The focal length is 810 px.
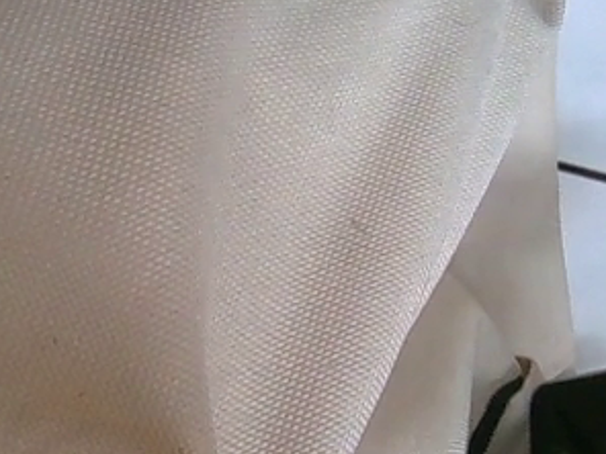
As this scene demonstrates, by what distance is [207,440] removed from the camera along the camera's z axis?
9.7 cm

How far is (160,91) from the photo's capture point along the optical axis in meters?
0.10

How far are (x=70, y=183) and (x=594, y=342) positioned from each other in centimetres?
28.1

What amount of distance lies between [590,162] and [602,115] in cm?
2.3

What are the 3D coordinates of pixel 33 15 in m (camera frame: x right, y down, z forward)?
(-0.034, -0.026, 0.101)

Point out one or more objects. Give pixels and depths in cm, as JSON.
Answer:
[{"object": "backpack fabric", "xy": [54, 238], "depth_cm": 9.5}]

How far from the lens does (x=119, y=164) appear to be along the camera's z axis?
99mm

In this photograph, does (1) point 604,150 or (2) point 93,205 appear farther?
(1) point 604,150

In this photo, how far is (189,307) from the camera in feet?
0.33

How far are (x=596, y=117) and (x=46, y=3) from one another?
30.1 centimetres

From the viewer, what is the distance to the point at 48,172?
3.80 inches

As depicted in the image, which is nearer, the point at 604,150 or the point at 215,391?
the point at 215,391

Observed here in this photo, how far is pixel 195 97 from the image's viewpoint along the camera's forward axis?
106 mm

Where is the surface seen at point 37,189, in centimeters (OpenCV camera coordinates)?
(-3.2, -0.5, 9.6)

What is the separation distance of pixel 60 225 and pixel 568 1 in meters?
0.32

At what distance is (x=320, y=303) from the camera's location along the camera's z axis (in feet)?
0.36

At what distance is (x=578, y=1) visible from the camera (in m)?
0.37
